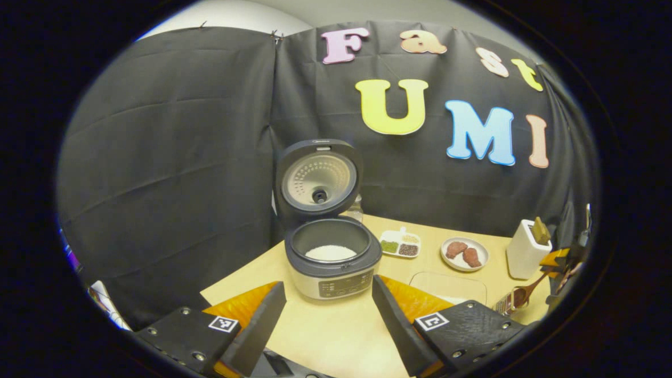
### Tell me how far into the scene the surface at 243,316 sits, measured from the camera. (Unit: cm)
~7.2 cm

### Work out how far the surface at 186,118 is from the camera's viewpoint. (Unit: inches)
~23.6 in

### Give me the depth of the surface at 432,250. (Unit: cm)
~61.4 cm

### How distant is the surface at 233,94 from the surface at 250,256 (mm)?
~1105 mm

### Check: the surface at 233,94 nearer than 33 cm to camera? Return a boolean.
False

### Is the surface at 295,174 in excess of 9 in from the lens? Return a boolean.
True

